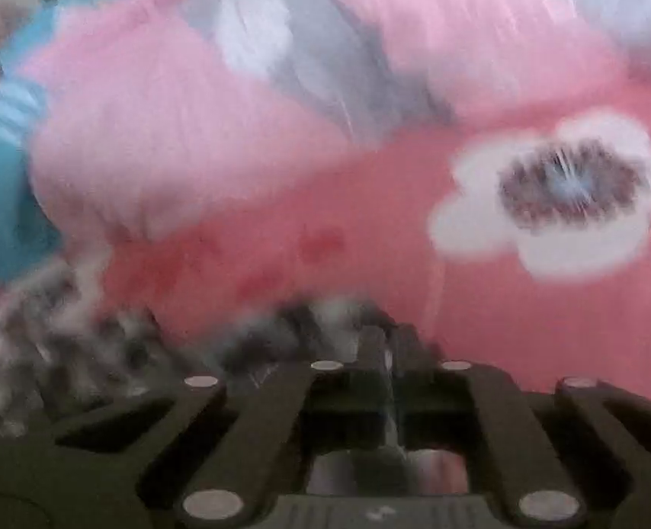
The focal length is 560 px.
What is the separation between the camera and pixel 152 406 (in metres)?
0.08

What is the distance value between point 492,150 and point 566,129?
79 millimetres

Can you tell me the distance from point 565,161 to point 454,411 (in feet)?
1.51

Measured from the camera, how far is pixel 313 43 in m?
0.56

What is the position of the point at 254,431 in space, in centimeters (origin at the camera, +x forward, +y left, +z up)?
(7.6, 1.0, -2.3)

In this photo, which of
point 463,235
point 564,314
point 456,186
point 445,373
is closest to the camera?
point 445,373

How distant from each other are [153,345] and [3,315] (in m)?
0.34

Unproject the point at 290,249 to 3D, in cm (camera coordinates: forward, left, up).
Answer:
(54.7, 3.3, 1.4)

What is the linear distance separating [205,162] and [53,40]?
290 millimetres

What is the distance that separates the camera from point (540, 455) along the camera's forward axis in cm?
6.6

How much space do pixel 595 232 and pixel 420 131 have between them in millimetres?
283

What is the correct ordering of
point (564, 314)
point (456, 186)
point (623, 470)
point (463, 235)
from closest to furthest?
point (623, 470) < point (564, 314) < point (463, 235) < point (456, 186)

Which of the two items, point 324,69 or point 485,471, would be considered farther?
point 324,69

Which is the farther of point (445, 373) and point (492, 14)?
point (492, 14)

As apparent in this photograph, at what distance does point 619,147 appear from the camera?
18.69 inches

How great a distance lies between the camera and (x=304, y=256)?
0.53m

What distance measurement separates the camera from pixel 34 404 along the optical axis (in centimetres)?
43.5

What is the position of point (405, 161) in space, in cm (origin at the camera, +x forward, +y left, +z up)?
(59.4, -8.3, 10.8)

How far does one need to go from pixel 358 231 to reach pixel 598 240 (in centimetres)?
22.0

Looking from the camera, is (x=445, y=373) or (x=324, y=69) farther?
(x=324, y=69)

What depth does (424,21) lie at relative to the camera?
509mm

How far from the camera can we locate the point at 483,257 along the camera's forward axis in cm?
43.0

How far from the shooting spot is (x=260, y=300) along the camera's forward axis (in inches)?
19.62
